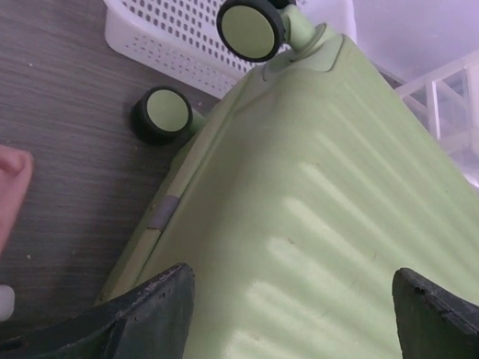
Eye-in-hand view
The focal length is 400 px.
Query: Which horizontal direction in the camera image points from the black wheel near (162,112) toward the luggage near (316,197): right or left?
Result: right
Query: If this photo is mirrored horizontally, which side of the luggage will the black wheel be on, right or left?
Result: right
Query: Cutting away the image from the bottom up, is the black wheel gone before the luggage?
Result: no
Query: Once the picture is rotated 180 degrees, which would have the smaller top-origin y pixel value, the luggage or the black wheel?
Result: the luggage
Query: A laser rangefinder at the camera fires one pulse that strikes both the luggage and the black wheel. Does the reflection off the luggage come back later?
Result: no
